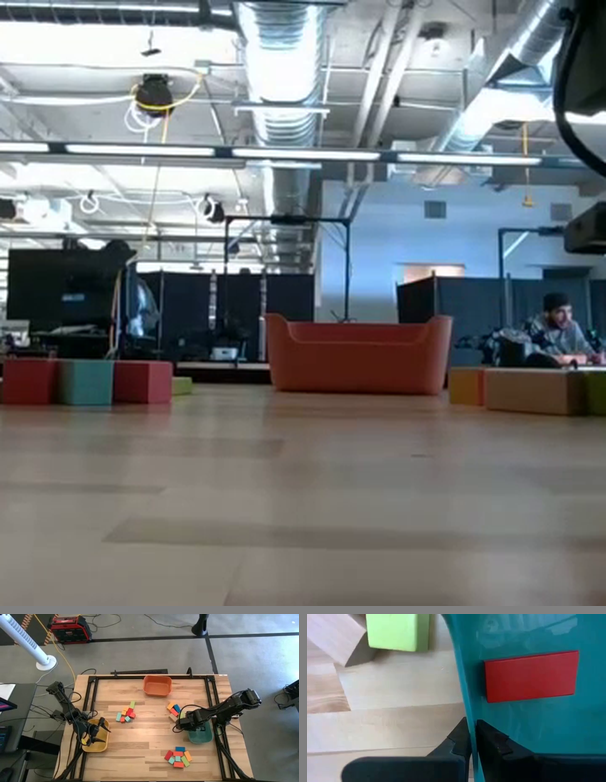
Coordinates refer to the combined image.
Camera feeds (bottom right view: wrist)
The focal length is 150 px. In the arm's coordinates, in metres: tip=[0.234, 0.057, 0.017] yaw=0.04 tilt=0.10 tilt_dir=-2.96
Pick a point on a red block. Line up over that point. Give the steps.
Red block: at (531, 676)
Spot straight below the gripper: (473, 713)
Gap right in the picture ≈ 0.037 m
Gap up in the picture ≈ 0.034 m
Picture right, in the arm's axes = (cos(yaw), sin(yaw)) = (cos(0.04), sin(0.04)) = (0.999, 0.040)
Picture up, in the arm's axes = (-sin(yaw), cos(yaw)) = (-0.040, 0.999)
Move = gap right × picture right + gap up × picture up = 0.037 × (0.999, 0.040) + 0.034 × (-0.040, 0.999) = (0.036, 0.035) m
New position = tip + move = (0.234, 0.057) + (0.036, 0.035) = (0.270, 0.092) m
Length of the move = √(0.036² + 0.035²) = 0.050 m
Already lined up (within 0.02 m)? 0.050 ≥ 0.02, so no
